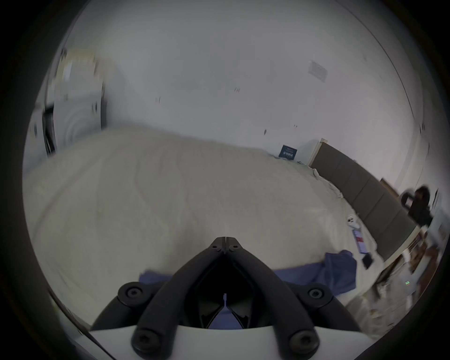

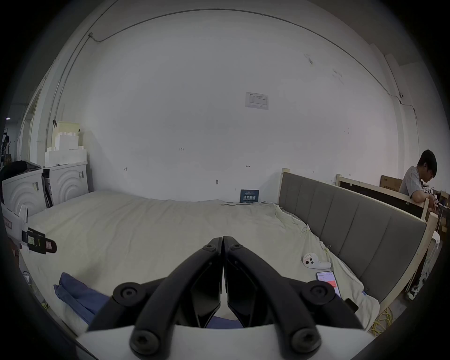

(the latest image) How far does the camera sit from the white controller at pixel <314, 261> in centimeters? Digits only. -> 38.5
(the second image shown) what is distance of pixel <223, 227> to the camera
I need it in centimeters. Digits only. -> 72.2
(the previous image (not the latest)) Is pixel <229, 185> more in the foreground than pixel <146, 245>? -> no
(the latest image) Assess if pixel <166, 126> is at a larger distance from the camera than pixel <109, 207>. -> yes
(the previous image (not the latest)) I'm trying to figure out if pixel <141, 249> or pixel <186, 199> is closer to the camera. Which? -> pixel <141, 249>
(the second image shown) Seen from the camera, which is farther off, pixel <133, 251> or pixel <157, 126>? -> pixel <157, 126>
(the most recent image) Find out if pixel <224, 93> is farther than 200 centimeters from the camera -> no
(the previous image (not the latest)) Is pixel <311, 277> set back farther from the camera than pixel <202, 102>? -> no
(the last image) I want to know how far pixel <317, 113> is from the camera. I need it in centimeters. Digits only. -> 111.3
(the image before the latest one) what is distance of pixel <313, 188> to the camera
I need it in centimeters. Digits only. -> 73.6
